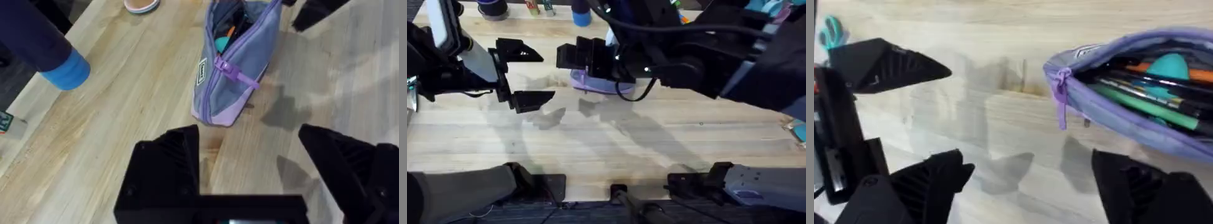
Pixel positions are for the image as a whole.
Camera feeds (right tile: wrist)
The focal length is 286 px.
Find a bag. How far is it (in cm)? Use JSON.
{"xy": [1163, 86], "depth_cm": 27.6}
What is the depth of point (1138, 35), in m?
0.227
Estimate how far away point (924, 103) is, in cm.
49.4
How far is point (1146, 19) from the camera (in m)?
0.319
